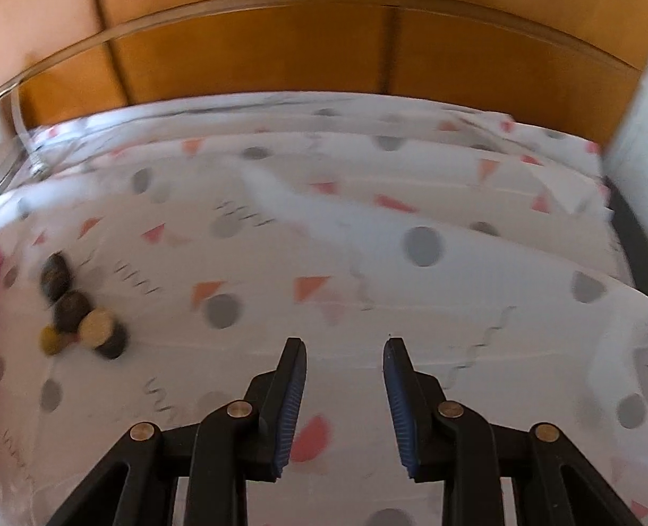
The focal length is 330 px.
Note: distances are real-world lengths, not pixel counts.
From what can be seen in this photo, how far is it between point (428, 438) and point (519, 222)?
11.10 inches

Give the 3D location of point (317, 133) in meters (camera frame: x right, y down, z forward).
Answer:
(-0.007, -0.128, 0.305)

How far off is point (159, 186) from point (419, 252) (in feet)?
0.92

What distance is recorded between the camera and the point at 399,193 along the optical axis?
29.8 centimetres

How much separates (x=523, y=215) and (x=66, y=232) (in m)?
0.51

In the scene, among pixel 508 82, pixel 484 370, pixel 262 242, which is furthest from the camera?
pixel 508 82

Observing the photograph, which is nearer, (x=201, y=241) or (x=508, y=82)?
(x=201, y=241)

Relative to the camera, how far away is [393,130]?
356 millimetres

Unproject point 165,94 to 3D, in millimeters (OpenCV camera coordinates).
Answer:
(-235, -244, 393)

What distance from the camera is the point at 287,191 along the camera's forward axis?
284mm

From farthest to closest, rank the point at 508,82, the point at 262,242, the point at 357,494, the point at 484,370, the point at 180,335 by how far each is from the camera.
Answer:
the point at 508,82, the point at 262,242, the point at 180,335, the point at 484,370, the point at 357,494

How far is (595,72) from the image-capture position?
27.0 cm

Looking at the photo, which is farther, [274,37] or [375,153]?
[274,37]

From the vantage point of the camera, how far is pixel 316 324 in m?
0.23

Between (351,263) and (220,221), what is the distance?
0.13 metres

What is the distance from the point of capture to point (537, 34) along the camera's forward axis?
10.29 inches

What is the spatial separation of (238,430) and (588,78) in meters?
0.52

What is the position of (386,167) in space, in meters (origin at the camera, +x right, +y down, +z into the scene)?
(0.059, -0.092, 0.302)

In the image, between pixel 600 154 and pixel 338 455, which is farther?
pixel 600 154

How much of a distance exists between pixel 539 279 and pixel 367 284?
133 mm

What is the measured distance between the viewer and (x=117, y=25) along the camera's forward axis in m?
0.29

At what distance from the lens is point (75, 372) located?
0.21 meters

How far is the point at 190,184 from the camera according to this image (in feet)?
1.06
